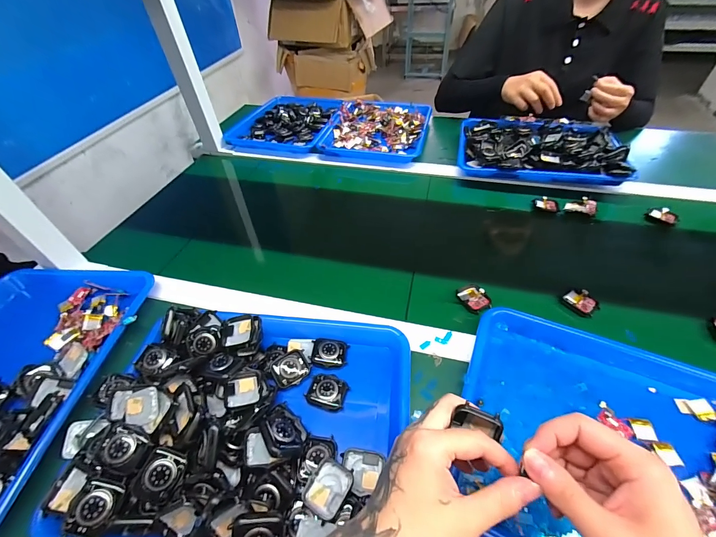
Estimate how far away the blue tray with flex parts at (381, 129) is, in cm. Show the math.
Edges: (324, 132), (425, 139)
Real size ≈ 27.0 cm
Size in the image = √((425 - 324)² + (139 - 132)²) = 101 px
Focal length ≈ 320 px
Depth = focal length × real size / size in the image = 320 × 27.0 / 101 = 85.5 cm
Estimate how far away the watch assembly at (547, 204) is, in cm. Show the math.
Edges: (532, 202), (559, 207)
Real size ≈ 5.4 cm
Size in the image = √((559 - 532)² + (207 - 202)²) = 27 px
Depth = focal length × real size / size in the image = 320 × 5.4 / 27 = 64.0 cm
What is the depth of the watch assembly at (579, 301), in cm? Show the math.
Edges: (566, 292), (591, 316)
Real size ≈ 5.0 cm
Size in the image = √((591 - 566)² + (316 - 292)²) = 35 px
Depth = focal length × real size / size in the image = 320 × 5.0 / 35 = 45.7 cm
